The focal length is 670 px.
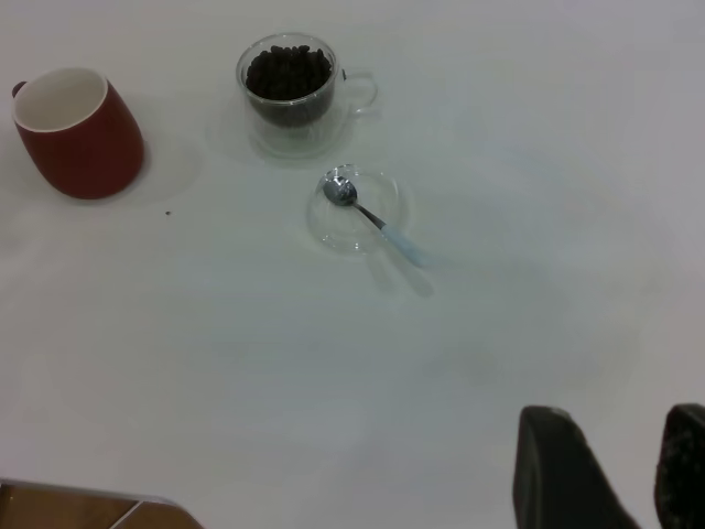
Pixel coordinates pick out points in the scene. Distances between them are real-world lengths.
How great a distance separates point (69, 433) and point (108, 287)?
12.0 centimetres

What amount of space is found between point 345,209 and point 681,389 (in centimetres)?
28.7

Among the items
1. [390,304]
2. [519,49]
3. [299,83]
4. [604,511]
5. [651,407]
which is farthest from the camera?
[519,49]

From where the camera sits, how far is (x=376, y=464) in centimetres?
45.7

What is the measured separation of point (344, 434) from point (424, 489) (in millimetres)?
66

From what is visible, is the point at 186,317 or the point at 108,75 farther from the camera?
the point at 108,75

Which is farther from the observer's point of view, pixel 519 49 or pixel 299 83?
pixel 519 49

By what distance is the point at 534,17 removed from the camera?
0.673 metres

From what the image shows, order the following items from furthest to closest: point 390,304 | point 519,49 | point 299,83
point 519,49 → point 299,83 → point 390,304

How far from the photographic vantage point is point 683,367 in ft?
1.567

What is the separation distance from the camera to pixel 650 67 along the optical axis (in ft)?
2.058

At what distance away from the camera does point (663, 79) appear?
618mm

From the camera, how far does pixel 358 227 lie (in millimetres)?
558

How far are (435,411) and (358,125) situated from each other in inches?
10.96

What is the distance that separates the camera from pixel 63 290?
0.545 meters

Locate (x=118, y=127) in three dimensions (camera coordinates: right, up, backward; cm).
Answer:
(-19.3, 12.3, -57.0)

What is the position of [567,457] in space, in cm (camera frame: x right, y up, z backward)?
(3.3, -2.8, -10.1)

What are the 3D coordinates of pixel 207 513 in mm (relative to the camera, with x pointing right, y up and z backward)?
(-93, -160, -448)

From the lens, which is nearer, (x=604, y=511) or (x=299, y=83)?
(x=604, y=511)

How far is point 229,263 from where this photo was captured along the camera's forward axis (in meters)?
0.548

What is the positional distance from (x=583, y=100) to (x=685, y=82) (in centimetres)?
9.6

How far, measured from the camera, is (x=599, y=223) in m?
0.544

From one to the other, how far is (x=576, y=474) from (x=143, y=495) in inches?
16.43
